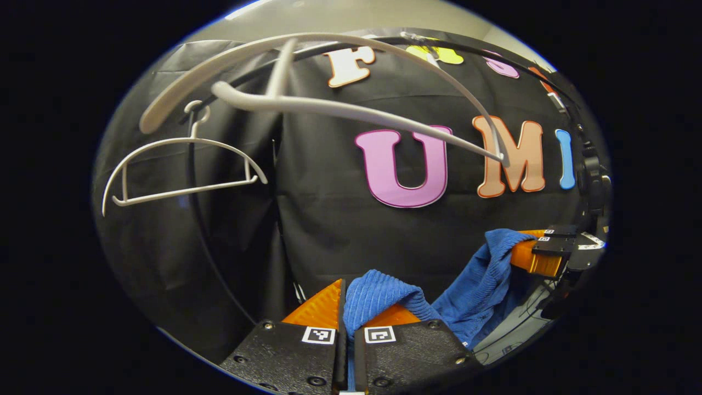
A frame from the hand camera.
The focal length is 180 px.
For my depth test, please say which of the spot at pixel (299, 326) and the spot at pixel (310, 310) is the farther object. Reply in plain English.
It's the spot at pixel (310, 310).
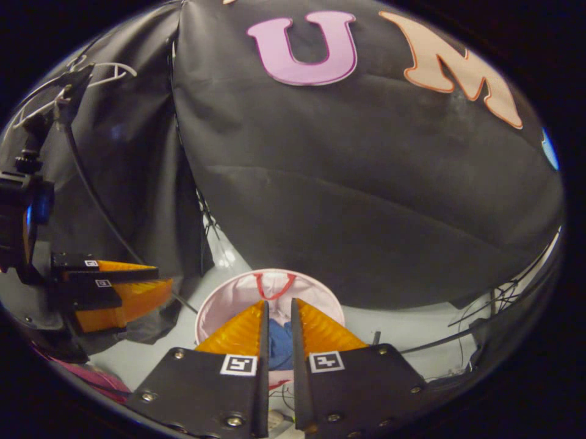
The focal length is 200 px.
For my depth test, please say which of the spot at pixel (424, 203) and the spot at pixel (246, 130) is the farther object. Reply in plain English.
It's the spot at pixel (246, 130).
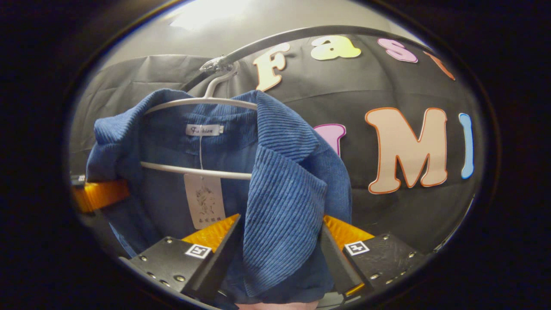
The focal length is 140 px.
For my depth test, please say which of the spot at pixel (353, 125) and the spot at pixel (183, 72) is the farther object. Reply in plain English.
It's the spot at pixel (183, 72).
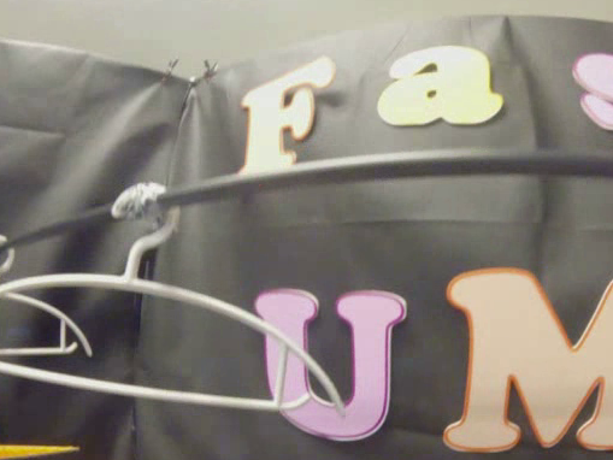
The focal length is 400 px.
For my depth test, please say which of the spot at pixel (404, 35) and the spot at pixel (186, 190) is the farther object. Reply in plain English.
It's the spot at pixel (404, 35).
